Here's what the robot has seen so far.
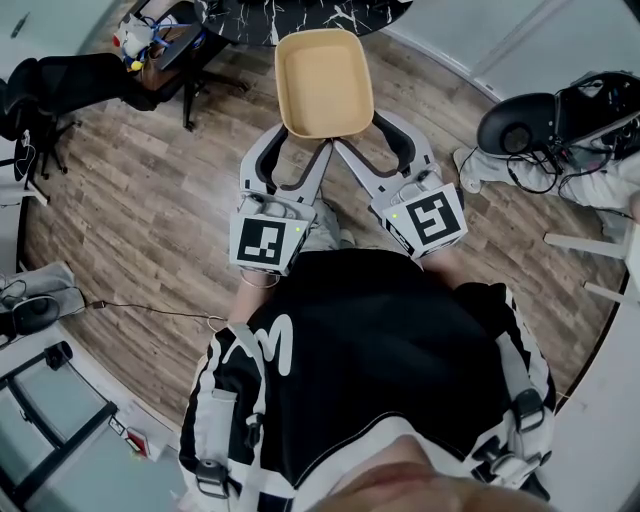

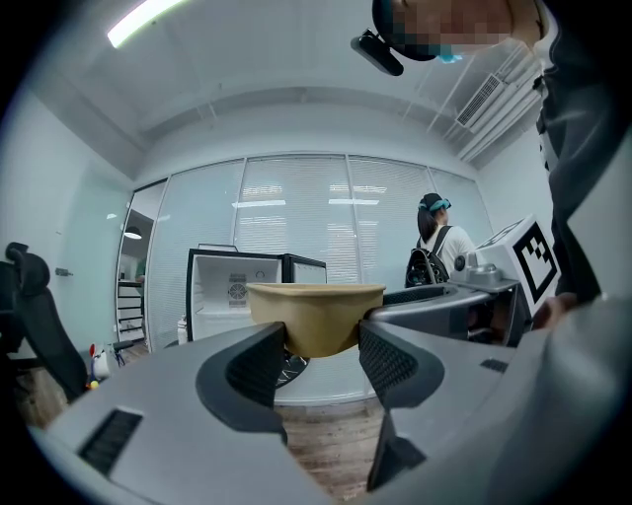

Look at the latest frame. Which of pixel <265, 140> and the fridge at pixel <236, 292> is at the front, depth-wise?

the fridge at pixel <236, 292>

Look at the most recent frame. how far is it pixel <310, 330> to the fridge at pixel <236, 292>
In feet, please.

2.6 ft

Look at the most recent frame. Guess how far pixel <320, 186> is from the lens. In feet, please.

4.5 ft

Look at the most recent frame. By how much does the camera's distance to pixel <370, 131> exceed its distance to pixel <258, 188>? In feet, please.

0.8 ft

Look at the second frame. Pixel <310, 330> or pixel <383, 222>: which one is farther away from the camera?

pixel <383, 222>

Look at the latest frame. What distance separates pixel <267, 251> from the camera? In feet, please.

3.9 ft

